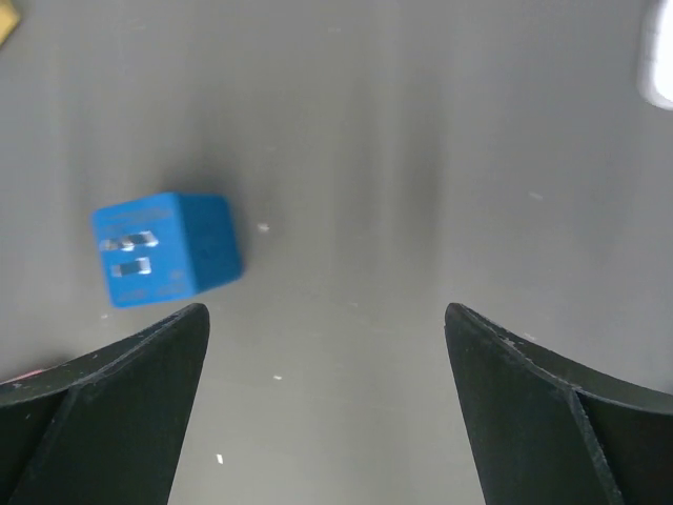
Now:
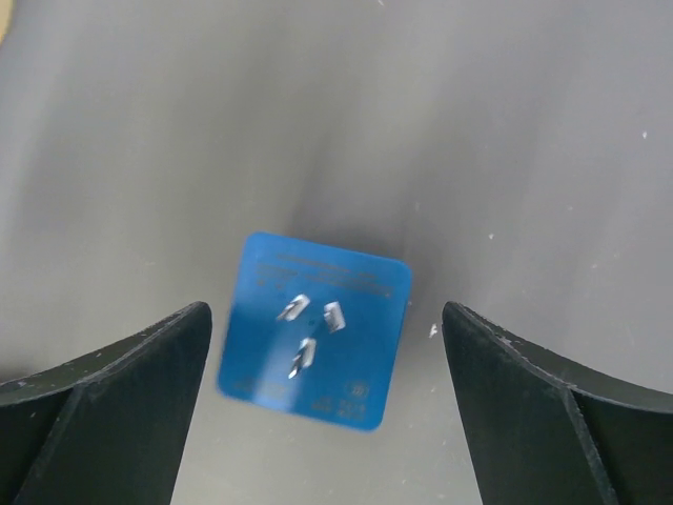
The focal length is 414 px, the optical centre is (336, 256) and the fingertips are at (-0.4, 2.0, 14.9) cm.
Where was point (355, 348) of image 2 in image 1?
[169, 251]
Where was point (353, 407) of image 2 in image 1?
[177, 286]
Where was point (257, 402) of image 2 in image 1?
[132, 304]
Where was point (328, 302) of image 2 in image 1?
[144, 231]
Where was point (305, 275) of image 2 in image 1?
[132, 222]
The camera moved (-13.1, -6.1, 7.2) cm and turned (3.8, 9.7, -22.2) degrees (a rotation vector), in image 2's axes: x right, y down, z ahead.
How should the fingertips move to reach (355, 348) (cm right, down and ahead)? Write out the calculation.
In image 1: (169, 251)
Lens distortion: small
Corrected for the turn = (169, 251) rotated by (-3.8, -9.7, 22.2) degrees = (94, 196)
Disparity in x = 94 - 355 = -261 px
Pixels from centre = 94 - 336 = -242 px
Depth = (focal length * move right - pixels from centre * move ahead) / disparity = (414 * (-13.1) - (-242) * 7.2) / (-261) = (-5423.4 - (-1742.4)) / (-261) = -3681 / (-261) = 14.1 cm
Right of the camera = (x - centre x) * depth / focal length = (355 - 336) * 14.1 / 414 = 0.6 cm
Down from the camera = (y - centre y) * depth / focal length = (348 - 256) * 14.1 / 414 = 3.1 cm
Offset = (right, down, depth) - fingertips = (0.6, 3.1, 14.1) - (-0.4, 2.0, 14.9) = (1.0, 1.1, -0.8) cm
Would closing now pinch that exact spot? yes
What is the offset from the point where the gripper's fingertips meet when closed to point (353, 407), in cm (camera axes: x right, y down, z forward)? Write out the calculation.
In image 1: (177, 286)
Lens distortion: small
Corrected for the turn = (177, 286) rotated by (-3.8, -9.7, 22.2) degrees = (86, 235)
Disparity in x = 86 - 353 = -267 px
Pixels from centre = 86 - 336 = -250 px
Depth = (focal length * move right - pixels from centre * move ahead) / disparity = (414 * (-13.1) - (-250) * 7.2) / (-267) = (-5423.4 - (-1800)) / (-267) = -3623.4 / (-267) = 13.6 cm
Right of the camera = (x - centre x) * depth / focal length = (353 - 336) * 13.6 / 414 = 0.6 cm
Down from the camera = (y - centre y) * depth / focal length = (407 - 256) * 13.6 / 414 = 5.0 cm
Offset = (right, down, depth) - fingertips = (0.6, 5.0, 13.6) - (-0.4, 2.0, 14.9) = (1.0, 3.0, -1.3) cm
Would closing now pinch that exact spot? maybe
